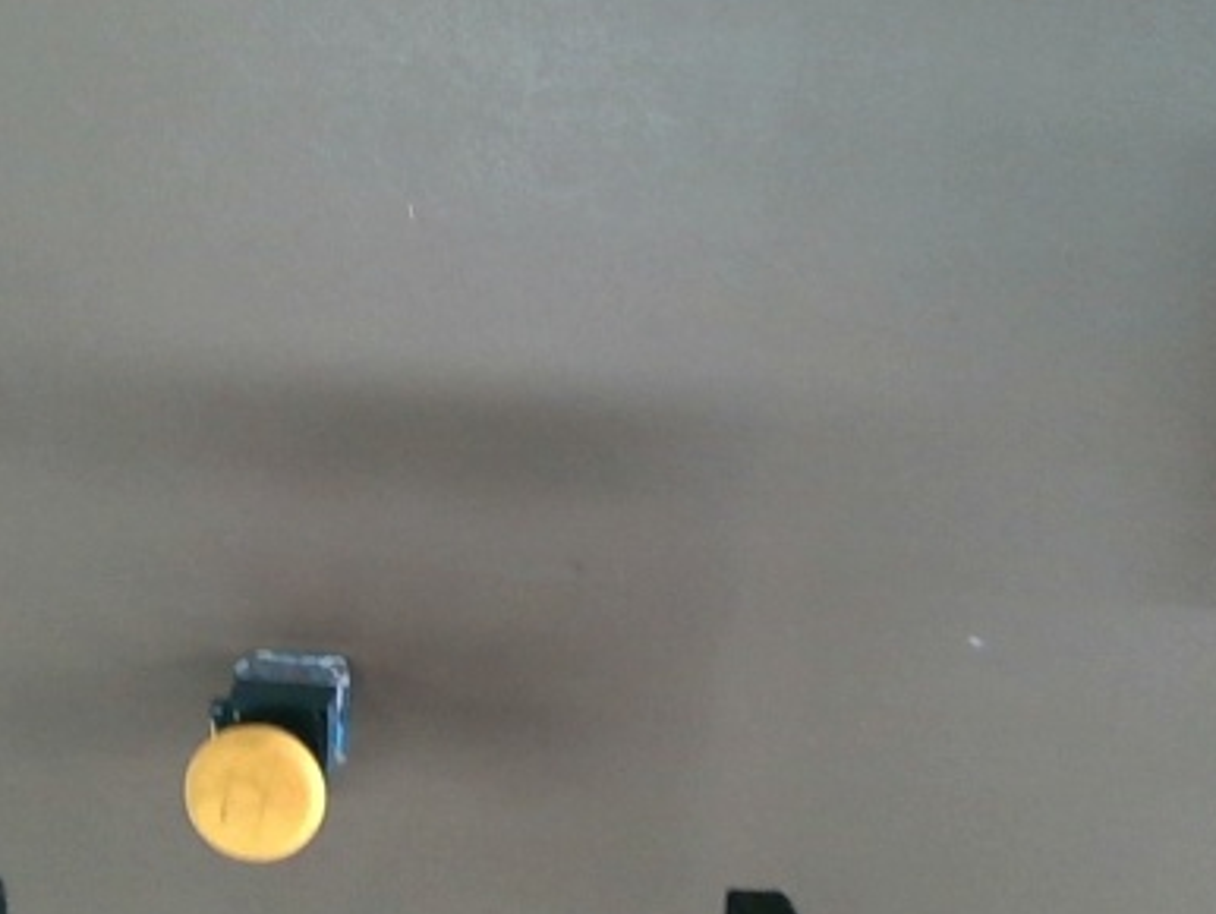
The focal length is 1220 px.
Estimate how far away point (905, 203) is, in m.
0.372
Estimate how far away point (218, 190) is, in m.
0.379
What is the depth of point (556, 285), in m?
0.381
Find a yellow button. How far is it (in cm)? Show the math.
Pixel: (250, 783)
Edges: (187, 792), (326, 792)
Size in the image = 326 - 187 = 139 px
Physical size ≈ 3.9 cm
Depth = focal length × physical size / size in the image = 1220 × 3.9 / 139 = 34.2 cm
